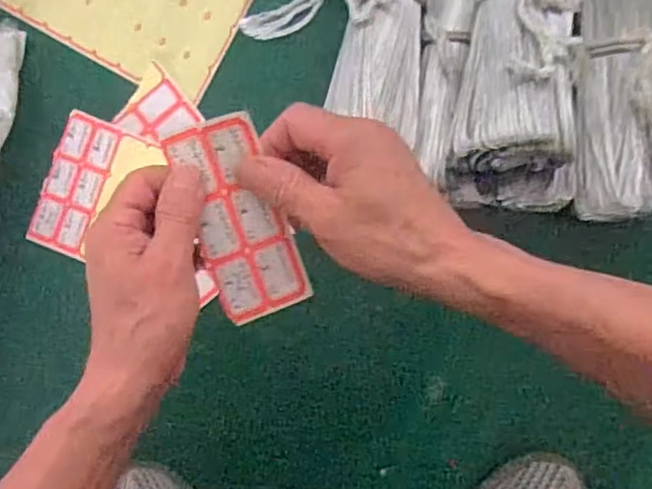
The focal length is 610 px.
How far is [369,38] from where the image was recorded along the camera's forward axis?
0.479 metres

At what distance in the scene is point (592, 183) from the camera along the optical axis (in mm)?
500

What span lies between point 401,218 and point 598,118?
0.898ft

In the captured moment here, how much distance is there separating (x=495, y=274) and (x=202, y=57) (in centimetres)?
32.7

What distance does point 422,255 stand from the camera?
0.310m

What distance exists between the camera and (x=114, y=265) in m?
0.303

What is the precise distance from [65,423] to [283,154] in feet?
0.602

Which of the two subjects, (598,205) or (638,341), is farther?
(598,205)

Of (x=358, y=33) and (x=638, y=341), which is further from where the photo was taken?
(x=358, y=33)

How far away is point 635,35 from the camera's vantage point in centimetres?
49.9

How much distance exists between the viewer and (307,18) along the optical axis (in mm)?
515

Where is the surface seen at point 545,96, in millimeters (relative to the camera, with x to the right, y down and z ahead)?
(145, -100, 439)

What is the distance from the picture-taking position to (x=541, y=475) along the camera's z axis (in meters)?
0.532

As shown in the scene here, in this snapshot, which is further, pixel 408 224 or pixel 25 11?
pixel 25 11

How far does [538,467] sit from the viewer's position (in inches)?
21.03

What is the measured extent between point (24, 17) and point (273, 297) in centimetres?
34.3

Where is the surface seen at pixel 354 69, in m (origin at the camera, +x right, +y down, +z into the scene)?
(0.019, -0.134, 0.480)

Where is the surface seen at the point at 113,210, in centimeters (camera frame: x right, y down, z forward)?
(-11.6, -1.8, 31.7)

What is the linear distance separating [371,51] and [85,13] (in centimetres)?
24.4

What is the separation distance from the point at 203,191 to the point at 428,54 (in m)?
0.244

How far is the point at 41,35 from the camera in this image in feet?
1.630
